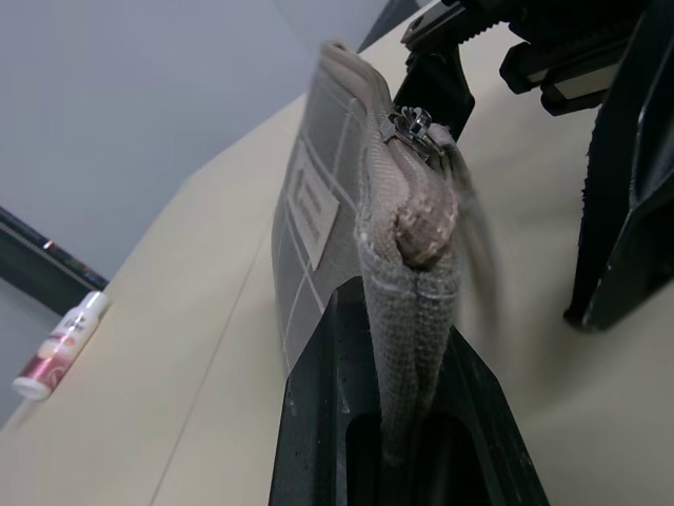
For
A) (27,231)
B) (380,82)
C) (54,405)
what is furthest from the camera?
(27,231)

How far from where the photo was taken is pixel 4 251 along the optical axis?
759mm

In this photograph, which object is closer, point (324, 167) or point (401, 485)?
point (401, 485)

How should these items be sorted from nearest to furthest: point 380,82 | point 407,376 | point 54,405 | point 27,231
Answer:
point 407,376, point 380,82, point 54,405, point 27,231

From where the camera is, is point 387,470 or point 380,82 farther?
point 380,82

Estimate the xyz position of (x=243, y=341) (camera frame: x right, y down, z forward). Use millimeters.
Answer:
(-62, 58, 277)

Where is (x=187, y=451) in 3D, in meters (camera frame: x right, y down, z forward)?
(-0.084, 0.112, 0.233)

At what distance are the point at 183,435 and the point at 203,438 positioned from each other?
22 millimetres

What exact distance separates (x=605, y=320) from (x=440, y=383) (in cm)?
3.9

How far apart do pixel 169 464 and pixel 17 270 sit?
75.7cm

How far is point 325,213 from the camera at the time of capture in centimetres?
13.5

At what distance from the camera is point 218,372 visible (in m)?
0.269

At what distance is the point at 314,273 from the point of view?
142 mm

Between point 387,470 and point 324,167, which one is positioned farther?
point 324,167

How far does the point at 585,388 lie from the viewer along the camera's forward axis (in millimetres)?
123

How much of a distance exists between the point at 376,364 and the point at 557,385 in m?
0.096

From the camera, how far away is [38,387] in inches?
17.38

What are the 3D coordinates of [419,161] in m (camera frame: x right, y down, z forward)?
(0.014, -0.016, 0.072)

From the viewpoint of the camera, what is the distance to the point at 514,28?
5.08 inches

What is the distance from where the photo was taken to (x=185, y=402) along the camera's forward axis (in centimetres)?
27.0

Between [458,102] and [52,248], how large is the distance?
0.896 m

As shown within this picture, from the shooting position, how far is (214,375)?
270 millimetres

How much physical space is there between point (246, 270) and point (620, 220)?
1.013ft
